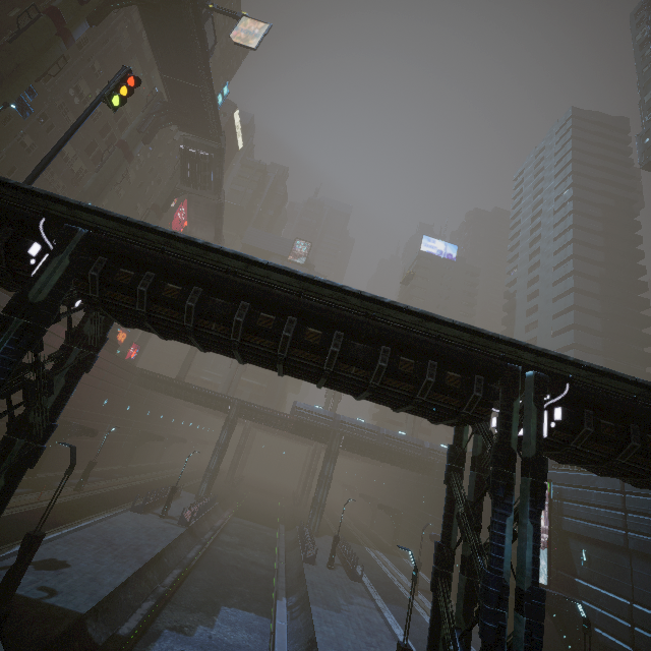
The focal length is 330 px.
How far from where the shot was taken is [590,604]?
18297 mm

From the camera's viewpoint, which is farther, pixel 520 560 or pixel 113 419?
pixel 113 419

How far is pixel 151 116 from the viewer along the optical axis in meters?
34.8

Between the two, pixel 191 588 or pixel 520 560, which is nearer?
pixel 520 560

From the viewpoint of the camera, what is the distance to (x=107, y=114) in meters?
38.1

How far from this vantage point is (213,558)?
83.3 feet

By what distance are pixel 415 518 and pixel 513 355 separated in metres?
41.2

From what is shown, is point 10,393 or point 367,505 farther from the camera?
point 367,505

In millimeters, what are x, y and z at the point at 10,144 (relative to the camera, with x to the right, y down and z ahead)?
(-27746, -15913, 28688)

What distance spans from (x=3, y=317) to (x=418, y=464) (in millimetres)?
42607

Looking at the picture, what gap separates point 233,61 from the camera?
59469 millimetres

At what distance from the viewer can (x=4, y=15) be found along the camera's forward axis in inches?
1000

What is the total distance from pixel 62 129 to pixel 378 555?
189ft

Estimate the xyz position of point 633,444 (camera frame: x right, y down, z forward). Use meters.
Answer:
(8.26, 3.18, 8.73)

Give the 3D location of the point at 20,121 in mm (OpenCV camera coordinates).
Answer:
(-27449, -18376, 29328)

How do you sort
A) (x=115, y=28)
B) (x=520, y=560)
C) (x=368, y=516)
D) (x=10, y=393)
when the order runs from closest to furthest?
1. (x=520, y=560)
2. (x=10, y=393)
3. (x=115, y=28)
4. (x=368, y=516)

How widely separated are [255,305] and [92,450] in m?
39.3

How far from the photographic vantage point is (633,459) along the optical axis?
9.02 metres

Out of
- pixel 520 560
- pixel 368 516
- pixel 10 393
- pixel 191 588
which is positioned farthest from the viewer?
pixel 368 516

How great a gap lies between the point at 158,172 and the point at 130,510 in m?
44.5

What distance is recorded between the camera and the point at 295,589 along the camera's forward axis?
23500mm

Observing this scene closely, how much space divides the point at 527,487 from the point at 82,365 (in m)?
13.6

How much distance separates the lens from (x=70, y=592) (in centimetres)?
1399
